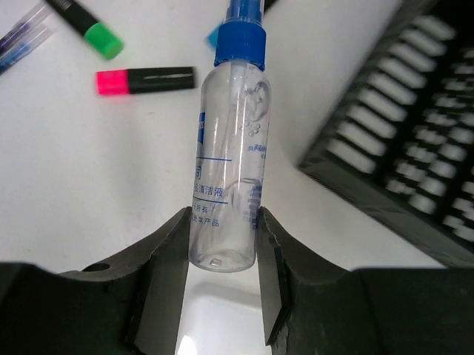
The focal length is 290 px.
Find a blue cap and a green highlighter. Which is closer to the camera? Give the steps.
Blue cap: at (242, 36), depth ≈ 12.6 cm
Green highlighter: at (94, 32), depth ≈ 30.1 cm
Depths: 12.6 < 30.1
Closer: blue cap
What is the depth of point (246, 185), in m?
0.130
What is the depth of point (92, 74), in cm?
31.3
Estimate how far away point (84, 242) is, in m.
0.300
